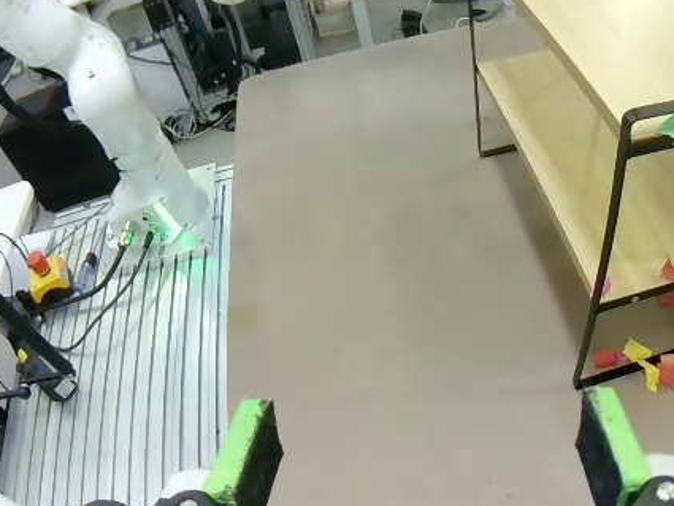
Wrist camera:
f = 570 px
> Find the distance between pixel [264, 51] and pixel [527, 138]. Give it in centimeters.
208.8 cm.
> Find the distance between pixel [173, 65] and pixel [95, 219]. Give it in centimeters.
147.2 cm.
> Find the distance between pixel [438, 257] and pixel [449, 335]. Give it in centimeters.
11.7 cm.
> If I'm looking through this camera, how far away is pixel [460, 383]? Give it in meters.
0.612 m.
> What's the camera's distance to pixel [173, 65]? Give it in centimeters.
242.3 cm.
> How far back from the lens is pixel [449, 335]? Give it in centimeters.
65.4 cm.
